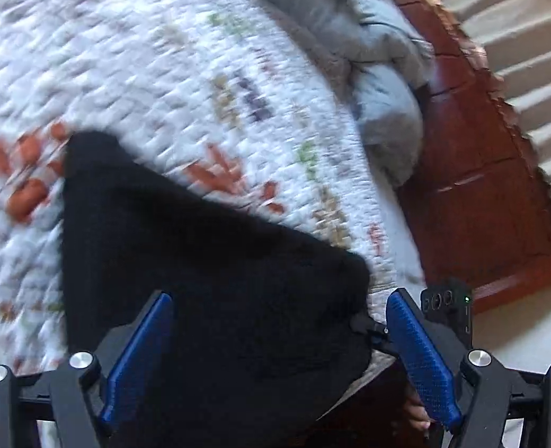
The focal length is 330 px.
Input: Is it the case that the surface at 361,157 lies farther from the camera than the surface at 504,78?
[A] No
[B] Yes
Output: [A]
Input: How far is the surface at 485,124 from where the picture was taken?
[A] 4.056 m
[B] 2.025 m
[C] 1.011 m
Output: [C]
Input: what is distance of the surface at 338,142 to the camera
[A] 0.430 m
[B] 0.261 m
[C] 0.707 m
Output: [C]
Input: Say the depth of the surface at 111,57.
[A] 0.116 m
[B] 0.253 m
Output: [B]
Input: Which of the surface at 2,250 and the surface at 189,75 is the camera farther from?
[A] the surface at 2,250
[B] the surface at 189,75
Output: [B]
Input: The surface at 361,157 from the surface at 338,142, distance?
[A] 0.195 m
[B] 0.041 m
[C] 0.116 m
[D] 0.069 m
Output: [C]
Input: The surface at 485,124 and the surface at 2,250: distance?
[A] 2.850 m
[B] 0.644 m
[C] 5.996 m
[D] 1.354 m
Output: [D]
